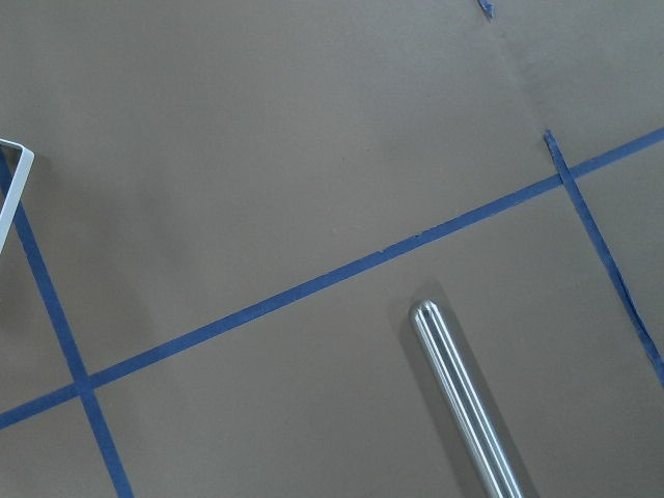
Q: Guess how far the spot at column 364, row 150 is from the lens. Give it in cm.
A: 38.0 centimeters
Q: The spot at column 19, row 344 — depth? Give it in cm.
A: 33.8 centimeters
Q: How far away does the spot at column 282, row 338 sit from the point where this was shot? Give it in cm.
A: 35.6 centimeters
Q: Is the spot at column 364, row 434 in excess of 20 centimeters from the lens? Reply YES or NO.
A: YES
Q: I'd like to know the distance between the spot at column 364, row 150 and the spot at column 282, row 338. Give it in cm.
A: 15.8 centimeters
